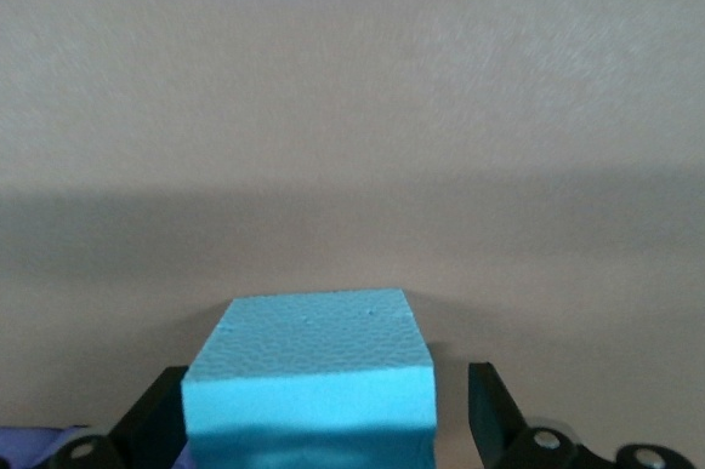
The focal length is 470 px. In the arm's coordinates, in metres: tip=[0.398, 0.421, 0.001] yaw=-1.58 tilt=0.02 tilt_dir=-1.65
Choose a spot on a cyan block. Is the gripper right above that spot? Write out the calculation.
Cyan block: pixel (310, 388)
Where the gripper would land: (332, 370)
Gap right in the picture ≈ -0.002 m
Gap up in the picture ≈ 0.023 m, ignoring height (the point only appears below the landing spot because of the viewpoint)
Picture right, in the arm's axes = (cos(yaw), sin(yaw)) = (cos(-1.58), sin(-1.58)) = (-0.009, -1.000)
Picture up, in the arm's axes = (-sin(yaw), cos(yaw)) = (1.000, -0.009)
Move = gap right × picture right + gap up × picture up = -0.002 × (-0.009, -1.000) + 0.023 × (1.000, -0.009) = (0.023, 0.002) m
Target = tip + move = (0.398, 0.421) + (0.023, 0.002) = (0.421, 0.423) m
Length of the move = √(0.023² + 0.002²) = 0.023 m
Lined up (within 0.02 m)? 0.023 ≥ 0.02, so no
